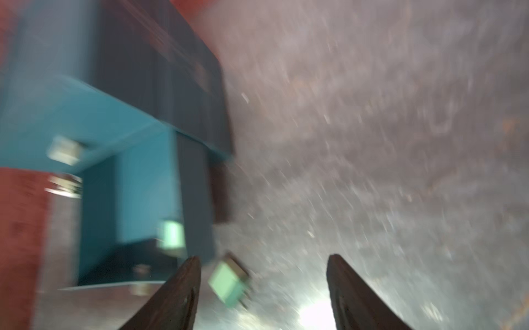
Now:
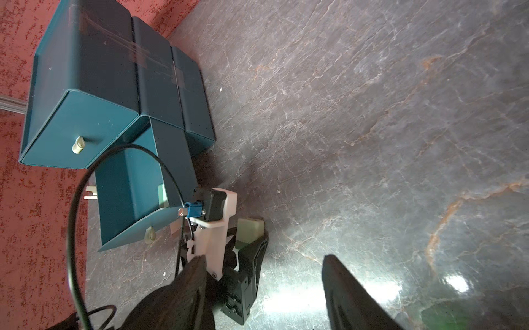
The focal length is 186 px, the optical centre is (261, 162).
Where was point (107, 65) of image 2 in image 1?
[126, 51]
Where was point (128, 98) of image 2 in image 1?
[145, 99]
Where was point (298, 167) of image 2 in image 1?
[338, 211]
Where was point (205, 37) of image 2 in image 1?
[230, 32]
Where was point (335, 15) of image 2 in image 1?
[397, 44]
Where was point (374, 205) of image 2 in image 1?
[433, 275]
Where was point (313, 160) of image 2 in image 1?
[358, 205]
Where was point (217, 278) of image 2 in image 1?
out of view
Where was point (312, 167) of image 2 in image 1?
[356, 214]
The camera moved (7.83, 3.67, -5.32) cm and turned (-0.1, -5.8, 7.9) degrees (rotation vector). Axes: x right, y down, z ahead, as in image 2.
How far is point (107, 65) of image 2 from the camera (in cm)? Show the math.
Same point in image 1: (126, 51)
Lens distortion: small, but non-square pixels can throw off triangulation
Depth ≈ 24.1 cm
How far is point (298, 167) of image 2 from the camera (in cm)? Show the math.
Same point in image 1: (338, 211)
Lens distortion: small
Without the rotation = (338, 211) rotated by (0.1, 5.8, -7.9) degrees = (367, 200)
Disparity in x = 367 - 298 = 69 px
Pixels from centre = 367 - 261 = 106 px
Depth = (focal length * move right - pixels from centre * move ahead) / disparity = (186 * 7.83 - 106 * (-5.32)) / 69 = (1456.38 - (-563.92)) / 69 = 2020.3 / 69 = 29.3 cm
